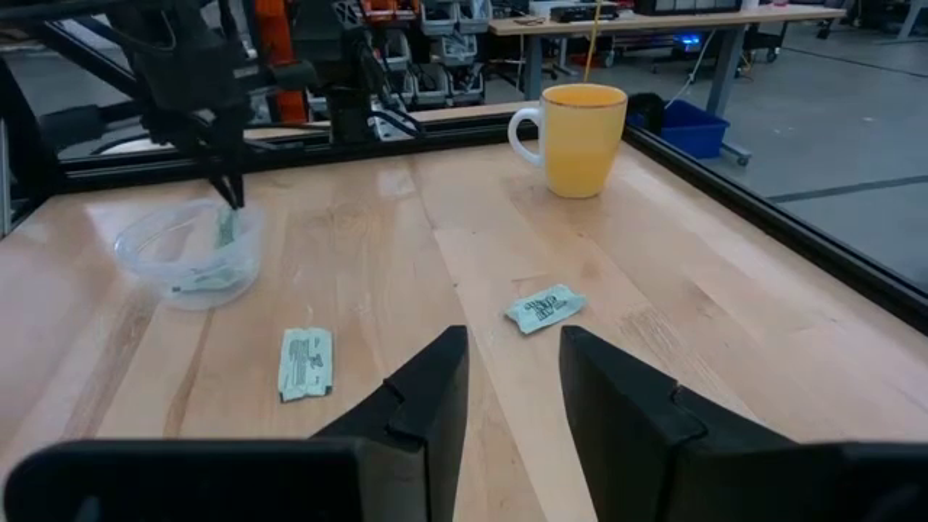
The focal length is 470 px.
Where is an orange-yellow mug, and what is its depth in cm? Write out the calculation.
Position in the image: (577, 118)
Edge pixels: (555, 192), (572, 85)
Size in the image = sqrt((572 - 555)^2 + (192 - 85)^2) = 108 px
Actual size: about 11.0 cm
Distance = focal length * actual size / size in the image = 470 * 11.0 / 108 = 47.9 cm
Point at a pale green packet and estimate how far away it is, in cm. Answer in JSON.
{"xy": [556, 303], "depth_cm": 35.0}
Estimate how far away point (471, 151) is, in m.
0.62
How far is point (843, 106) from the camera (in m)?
3.28
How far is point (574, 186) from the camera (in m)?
0.49
